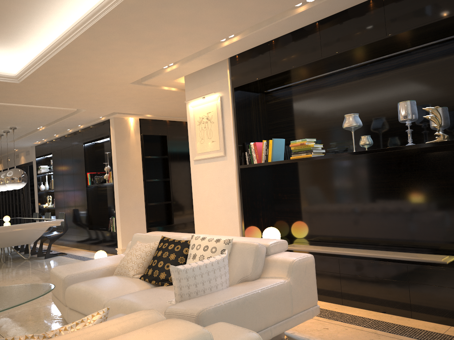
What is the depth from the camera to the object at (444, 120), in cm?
332.9
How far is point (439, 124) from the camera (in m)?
3.070
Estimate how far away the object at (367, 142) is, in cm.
370.2
